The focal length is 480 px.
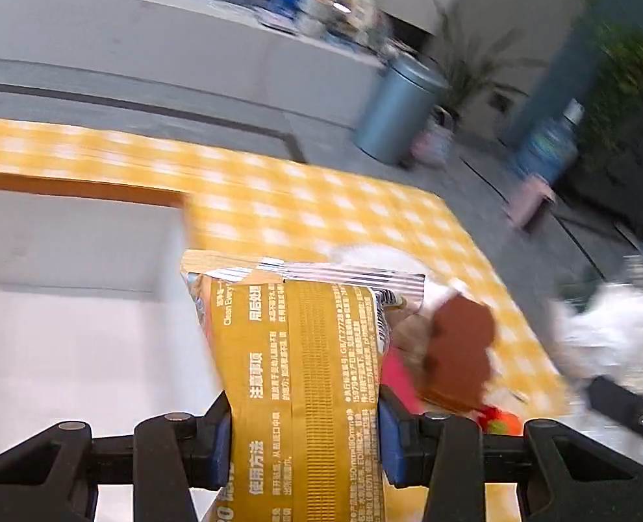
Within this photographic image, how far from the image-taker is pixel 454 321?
477mm

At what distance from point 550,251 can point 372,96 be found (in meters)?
1.06

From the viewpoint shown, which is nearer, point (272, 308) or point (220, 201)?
point (272, 308)

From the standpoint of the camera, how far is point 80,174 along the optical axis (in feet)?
1.60

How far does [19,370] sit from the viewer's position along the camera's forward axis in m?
0.30

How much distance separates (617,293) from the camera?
0.22 m

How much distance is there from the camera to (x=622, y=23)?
219.3 centimetres

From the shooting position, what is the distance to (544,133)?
99.01 inches

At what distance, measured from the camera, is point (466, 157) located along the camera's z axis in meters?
2.43

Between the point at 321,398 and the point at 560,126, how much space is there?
9.352 feet

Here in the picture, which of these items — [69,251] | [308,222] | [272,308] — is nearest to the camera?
[272,308]

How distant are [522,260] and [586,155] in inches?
50.64

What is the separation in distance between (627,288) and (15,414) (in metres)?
0.39

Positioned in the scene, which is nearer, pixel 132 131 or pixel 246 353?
pixel 246 353

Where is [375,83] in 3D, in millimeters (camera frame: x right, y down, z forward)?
(220, -725, 1894)

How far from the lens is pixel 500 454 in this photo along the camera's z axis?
0.303 feet

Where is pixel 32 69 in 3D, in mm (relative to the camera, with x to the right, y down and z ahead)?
(-983, -669, 1362)

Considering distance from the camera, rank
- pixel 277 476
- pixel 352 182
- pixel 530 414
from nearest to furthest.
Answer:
pixel 277 476 < pixel 530 414 < pixel 352 182

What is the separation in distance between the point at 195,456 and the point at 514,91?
9.013 ft

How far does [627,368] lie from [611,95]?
287.2 centimetres

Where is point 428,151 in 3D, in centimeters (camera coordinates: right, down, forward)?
(45.9, -47.4, 203.0)

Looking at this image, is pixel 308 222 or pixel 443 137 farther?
pixel 443 137

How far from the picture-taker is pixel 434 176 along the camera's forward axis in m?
2.05
